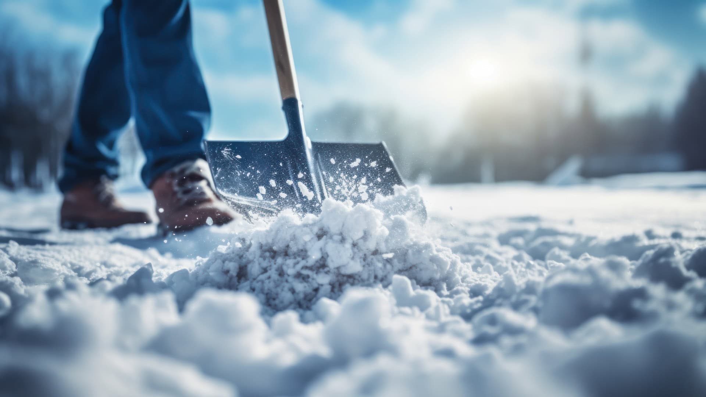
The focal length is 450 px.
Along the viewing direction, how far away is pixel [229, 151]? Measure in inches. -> 34.9 in
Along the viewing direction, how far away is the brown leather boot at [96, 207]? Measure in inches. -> 54.7 in
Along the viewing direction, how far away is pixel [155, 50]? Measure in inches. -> 42.8 in
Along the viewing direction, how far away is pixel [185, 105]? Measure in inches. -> 43.9 in
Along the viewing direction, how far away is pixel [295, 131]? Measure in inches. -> 36.7 in
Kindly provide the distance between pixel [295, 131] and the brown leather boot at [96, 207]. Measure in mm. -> 829 mm
